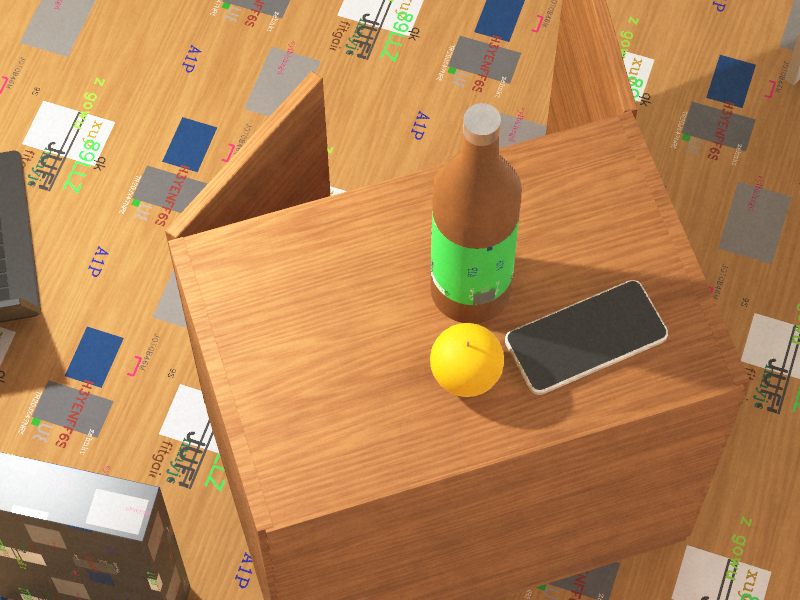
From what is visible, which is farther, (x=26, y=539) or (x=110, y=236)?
(x=110, y=236)

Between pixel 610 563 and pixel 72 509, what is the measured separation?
2.048 feet

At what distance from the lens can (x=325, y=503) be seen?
1761 mm

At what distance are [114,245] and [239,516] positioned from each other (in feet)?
1.28

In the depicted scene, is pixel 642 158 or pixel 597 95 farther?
pixel 597 95

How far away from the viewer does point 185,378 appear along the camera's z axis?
7.459 ft

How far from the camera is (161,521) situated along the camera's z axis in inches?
75.97

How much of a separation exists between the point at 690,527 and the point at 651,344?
0.40 meters

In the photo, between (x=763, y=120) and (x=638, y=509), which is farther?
(x=763, y=120)

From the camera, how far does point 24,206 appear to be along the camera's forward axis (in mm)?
2360

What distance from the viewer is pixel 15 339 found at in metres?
2.30

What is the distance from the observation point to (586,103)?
212.1 cm

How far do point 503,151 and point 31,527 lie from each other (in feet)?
1.91

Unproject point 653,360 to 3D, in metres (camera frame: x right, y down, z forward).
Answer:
(0.233, 0.056, 1.822)

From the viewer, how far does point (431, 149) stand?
2.41 m

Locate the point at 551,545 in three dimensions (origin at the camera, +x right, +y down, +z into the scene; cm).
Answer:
(15.7, 25.4, 204.7)

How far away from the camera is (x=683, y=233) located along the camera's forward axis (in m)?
1.88

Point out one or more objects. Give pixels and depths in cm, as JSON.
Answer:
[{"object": "bottle", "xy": [475, 223], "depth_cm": 166.9}]
